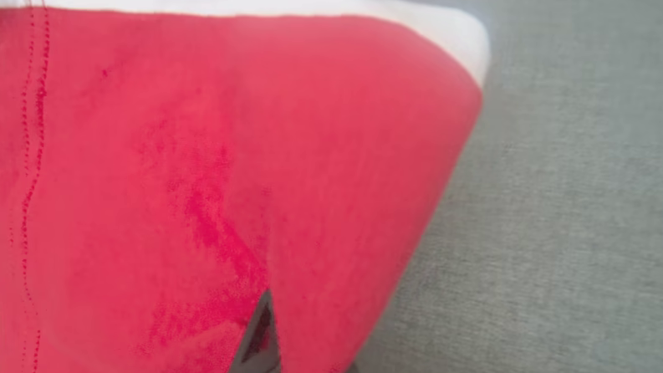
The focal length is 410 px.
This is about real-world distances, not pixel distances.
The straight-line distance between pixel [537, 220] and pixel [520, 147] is 25 mm.
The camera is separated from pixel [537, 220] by 137 mm.
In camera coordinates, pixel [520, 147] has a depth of 146 mm.
